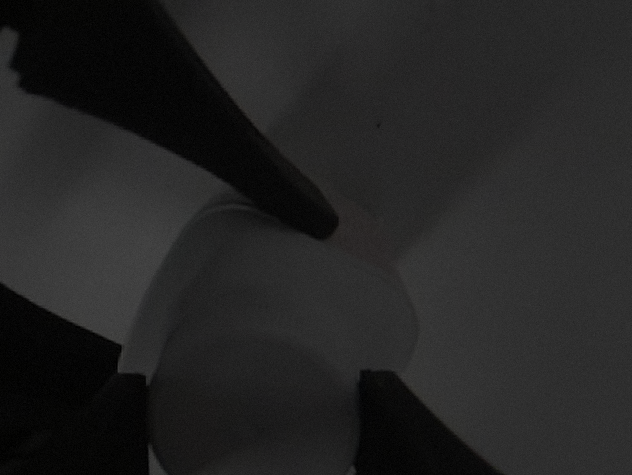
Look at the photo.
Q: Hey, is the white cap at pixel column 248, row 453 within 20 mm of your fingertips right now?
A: yep
